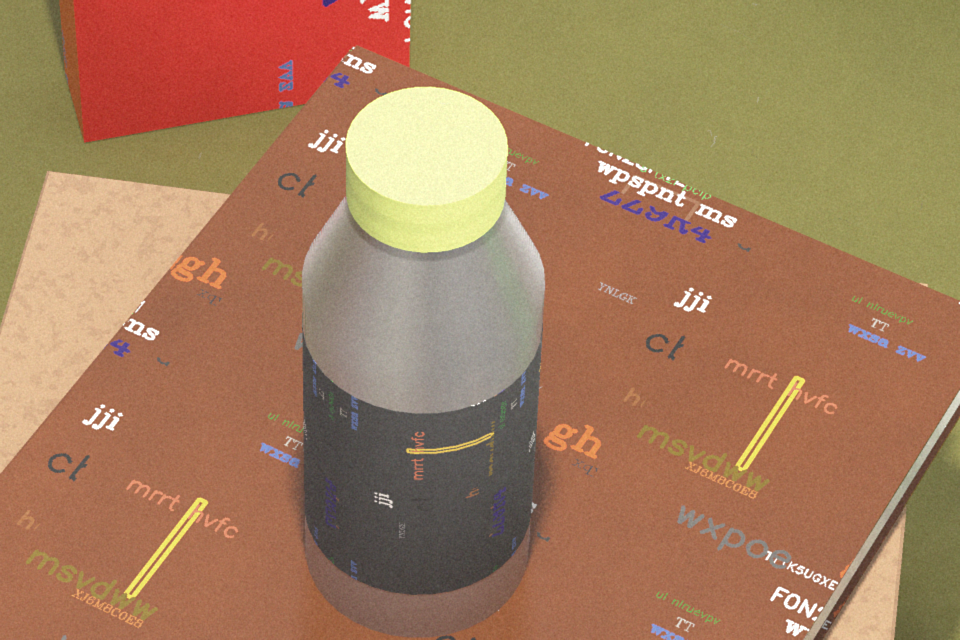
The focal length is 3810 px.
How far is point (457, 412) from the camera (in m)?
0.732
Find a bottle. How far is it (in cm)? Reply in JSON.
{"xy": [421, 372], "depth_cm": 72.1}
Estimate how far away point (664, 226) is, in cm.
86.2
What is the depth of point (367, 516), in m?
0.759
